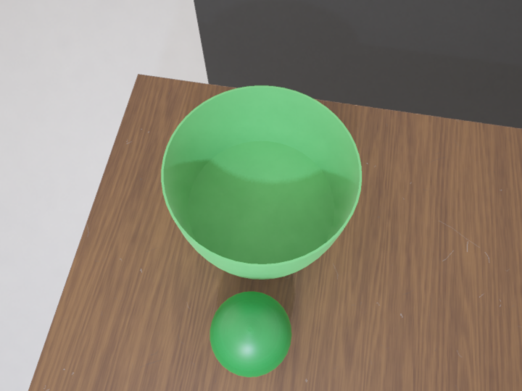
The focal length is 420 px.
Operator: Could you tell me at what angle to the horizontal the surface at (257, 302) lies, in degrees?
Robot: 42
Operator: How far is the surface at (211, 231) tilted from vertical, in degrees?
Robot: 90
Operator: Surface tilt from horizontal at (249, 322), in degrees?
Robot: 9
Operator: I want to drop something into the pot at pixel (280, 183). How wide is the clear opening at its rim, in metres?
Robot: 0.158
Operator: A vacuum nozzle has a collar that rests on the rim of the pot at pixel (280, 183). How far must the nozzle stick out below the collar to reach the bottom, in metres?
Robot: 0.082
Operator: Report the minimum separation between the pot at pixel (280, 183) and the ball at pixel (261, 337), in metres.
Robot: 0.011
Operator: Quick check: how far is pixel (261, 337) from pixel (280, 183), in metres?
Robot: 0.163
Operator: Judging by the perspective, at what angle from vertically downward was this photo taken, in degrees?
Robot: 22
